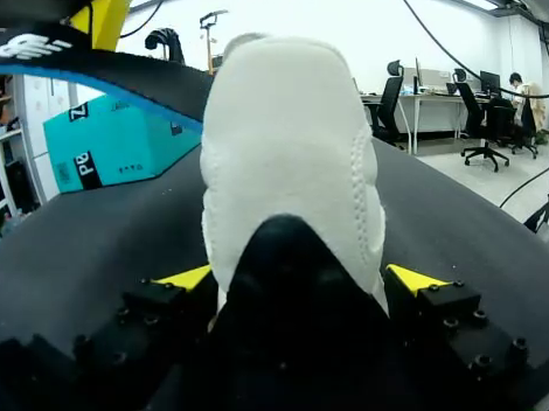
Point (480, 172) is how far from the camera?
About 191.4 cm

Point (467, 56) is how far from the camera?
About 237.5 cm

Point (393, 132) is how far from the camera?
About 207.5 cm

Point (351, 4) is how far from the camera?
About 228.5 cm

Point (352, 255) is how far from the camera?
About 6.9 cm

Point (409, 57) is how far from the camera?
About 254.5 cm

